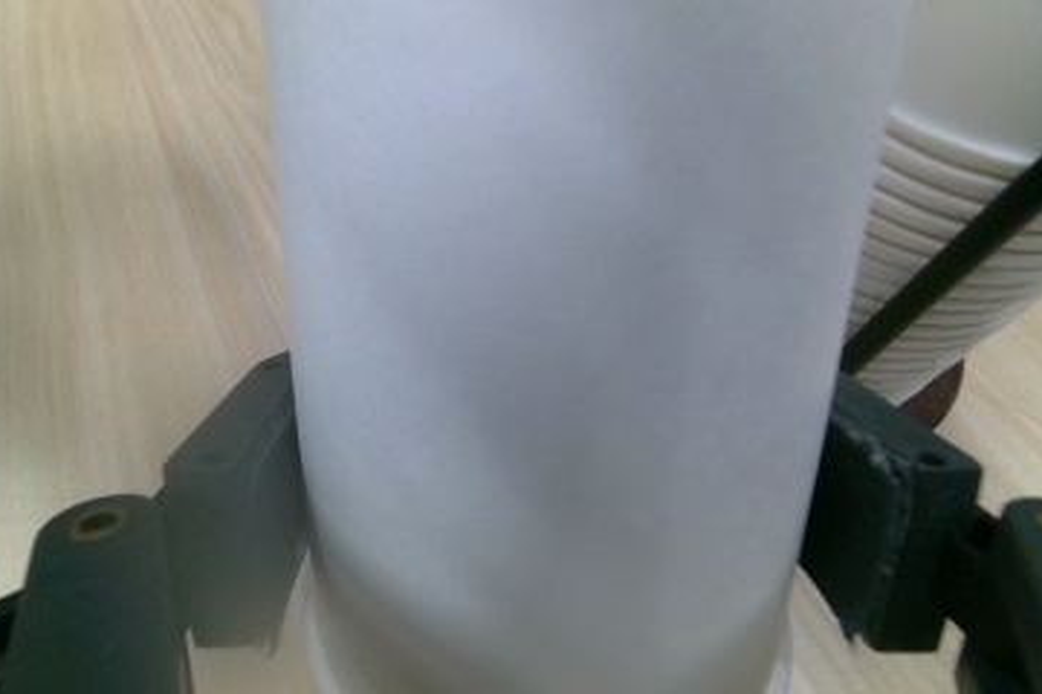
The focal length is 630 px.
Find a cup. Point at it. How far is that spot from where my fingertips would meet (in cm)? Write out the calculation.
Where the fingertips would meet: pixel (529, 382), depth ≈ 11.2 cm
Cup: pixel (562, 333), depth ≈ 5.2 cm
Ahead = object depth − fingertip depth = 5.2 − 11.2 = -6.0 cm
Right of the fingertips ≈ -0.2 cm
Down from the fingertips ≈ -0.8 cm
Straight-line distance = √(ahead² + right² + down²) = √((-6.0)² + (-0.2)² + (-0.8)²) = 6.1 cm
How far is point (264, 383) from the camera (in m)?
0.080
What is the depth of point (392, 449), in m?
0.060
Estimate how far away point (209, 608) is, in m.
0.062
